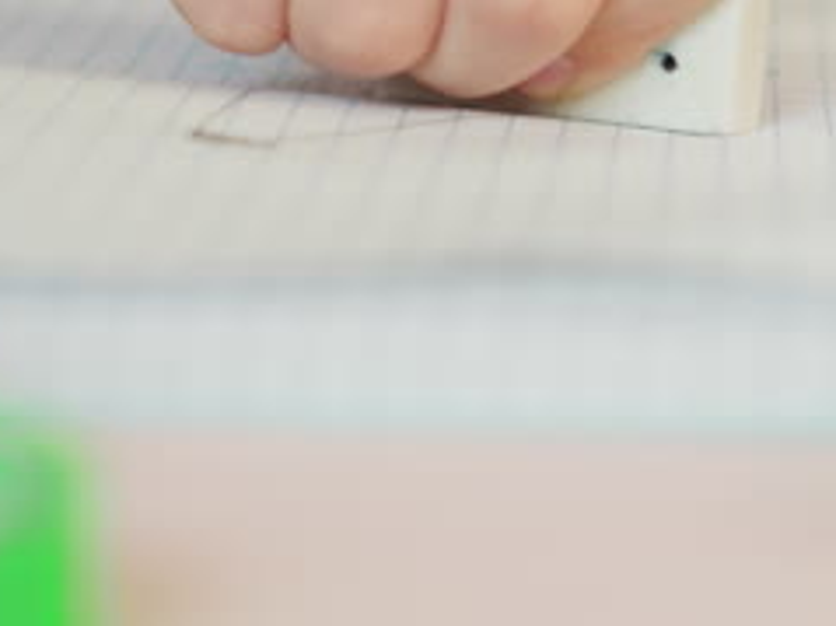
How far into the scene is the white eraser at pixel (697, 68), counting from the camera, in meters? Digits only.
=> 0.388
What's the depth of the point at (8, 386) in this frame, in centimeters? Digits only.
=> 30.8
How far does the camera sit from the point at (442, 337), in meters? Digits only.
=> 0.307
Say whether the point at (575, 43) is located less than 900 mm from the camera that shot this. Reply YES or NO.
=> YES
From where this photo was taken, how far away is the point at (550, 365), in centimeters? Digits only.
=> 30.7
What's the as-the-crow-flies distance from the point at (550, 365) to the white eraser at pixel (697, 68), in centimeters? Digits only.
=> 8.4
